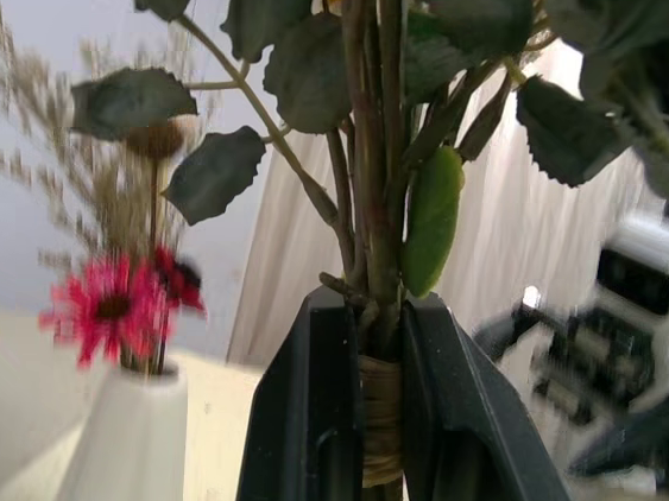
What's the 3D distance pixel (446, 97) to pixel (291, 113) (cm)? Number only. 2.8
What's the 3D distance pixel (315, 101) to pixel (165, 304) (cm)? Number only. 17.9
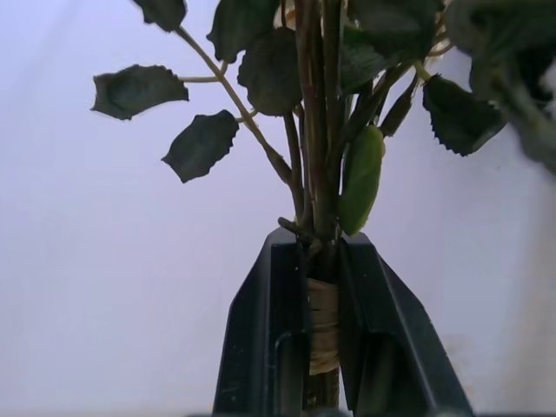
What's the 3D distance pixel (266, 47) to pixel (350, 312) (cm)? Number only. 6.5
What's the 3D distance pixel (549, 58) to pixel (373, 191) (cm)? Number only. 4.3
